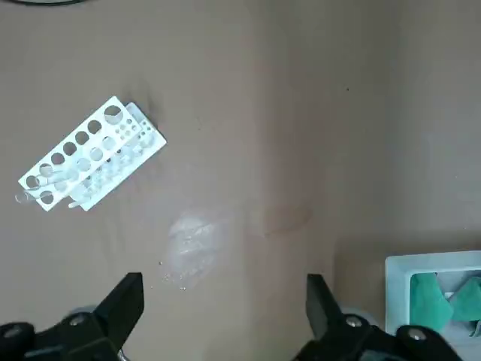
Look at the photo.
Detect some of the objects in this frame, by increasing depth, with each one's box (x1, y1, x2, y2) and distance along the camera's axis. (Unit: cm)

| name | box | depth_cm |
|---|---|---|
| white test tube rack | [19, 96, 167, 211] | 47.7 |
| clear test tube | [35, 171, 73, 187] | 48.7 |
| white plastic bin | [386, 250, 481, 361] | 53.6 |
| clear test tube | [68, 193, 91, 208] | 58.1 |
| clear test tube | [15, 187, 52, 204] | 59.0 |
| green cloth | [410, 273, 454, 332] | 60.1 |

